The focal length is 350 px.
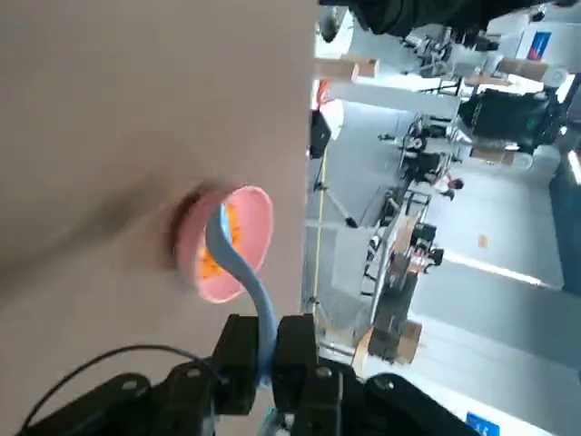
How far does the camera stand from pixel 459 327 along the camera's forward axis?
519.8 centimetres

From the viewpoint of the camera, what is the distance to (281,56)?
467mm

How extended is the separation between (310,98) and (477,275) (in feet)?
20.768

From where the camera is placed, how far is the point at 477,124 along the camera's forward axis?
182.7 centimetres

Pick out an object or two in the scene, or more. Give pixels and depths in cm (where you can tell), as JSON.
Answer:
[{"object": "spoon", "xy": [237, 262]}, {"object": "pink bowl", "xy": [258, 210], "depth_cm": 43.3}]

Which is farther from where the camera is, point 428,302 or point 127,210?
point 428,302

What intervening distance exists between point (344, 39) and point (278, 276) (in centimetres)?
216.9

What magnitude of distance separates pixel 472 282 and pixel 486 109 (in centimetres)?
480.7

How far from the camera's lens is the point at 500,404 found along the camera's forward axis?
4.332 metres

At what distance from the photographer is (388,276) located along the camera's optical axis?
9.021 ft

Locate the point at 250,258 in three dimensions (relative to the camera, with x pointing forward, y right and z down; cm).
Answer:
(45.0, -5.5, 4.7)

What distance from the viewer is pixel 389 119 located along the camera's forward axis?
4.727m

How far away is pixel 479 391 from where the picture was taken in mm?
4459

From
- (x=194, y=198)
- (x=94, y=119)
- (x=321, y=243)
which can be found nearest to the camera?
(x=94, y=119)

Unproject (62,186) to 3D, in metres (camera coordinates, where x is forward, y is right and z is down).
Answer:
(0.250, -0.166, -0.025)

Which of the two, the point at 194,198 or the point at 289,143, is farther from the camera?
the point at 289,143

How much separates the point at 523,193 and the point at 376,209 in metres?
3.878

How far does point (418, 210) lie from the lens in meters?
6.389
